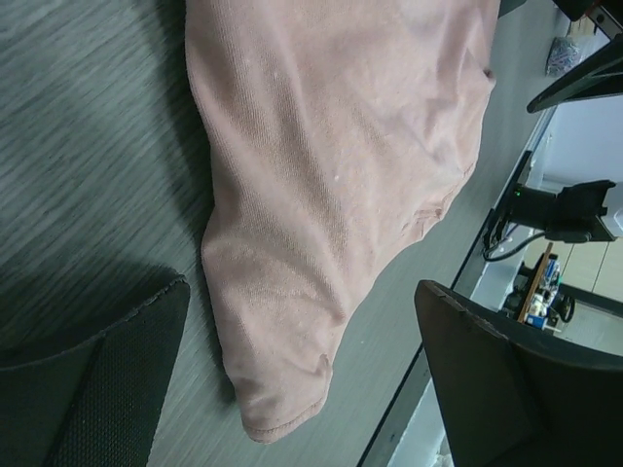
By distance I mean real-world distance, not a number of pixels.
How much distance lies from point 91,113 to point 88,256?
0.04m

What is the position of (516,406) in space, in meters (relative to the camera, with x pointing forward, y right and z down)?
(0.079, 0.043, 0.036)

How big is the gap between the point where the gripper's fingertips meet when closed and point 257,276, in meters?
0.02

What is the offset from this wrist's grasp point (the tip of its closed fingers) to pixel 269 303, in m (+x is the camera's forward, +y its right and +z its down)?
(0.021, -0.016, 0.012)

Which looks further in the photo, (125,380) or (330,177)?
(330,177)

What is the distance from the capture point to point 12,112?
91mm

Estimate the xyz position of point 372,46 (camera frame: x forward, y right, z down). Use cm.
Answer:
(15.2, 2.4, -7.6)

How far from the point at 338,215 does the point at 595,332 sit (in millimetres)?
4467

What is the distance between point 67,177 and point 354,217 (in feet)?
0.37

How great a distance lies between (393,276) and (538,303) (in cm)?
286.6

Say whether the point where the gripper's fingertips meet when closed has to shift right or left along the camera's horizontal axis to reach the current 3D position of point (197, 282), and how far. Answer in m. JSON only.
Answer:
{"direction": "left", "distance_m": 0.043}

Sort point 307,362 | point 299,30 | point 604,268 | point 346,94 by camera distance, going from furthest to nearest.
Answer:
point 604,268
point 307,362
point 346,94
point 299,30

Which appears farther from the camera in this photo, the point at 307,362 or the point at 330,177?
the point at 307,362

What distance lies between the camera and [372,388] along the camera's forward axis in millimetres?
381

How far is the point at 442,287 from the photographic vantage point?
0.423 ft

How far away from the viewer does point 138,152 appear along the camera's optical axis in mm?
119

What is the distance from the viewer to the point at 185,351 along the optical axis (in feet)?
0.53

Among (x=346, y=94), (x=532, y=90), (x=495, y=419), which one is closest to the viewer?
(x=495, y=419)

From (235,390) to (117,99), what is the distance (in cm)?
14.2

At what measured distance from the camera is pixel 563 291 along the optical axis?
3.63 metres

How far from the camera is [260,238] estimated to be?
148 millimetres

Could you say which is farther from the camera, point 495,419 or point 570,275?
point 570,275

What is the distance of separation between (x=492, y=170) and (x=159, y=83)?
0.48 metres

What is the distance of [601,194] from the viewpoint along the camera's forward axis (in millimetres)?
535

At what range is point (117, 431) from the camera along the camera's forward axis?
9.3 cm

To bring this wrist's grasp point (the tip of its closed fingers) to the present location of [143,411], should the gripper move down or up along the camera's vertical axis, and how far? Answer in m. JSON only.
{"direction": "down", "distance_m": 0.032}

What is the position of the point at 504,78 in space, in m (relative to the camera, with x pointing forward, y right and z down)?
(0.422, 0.214, -0.175)
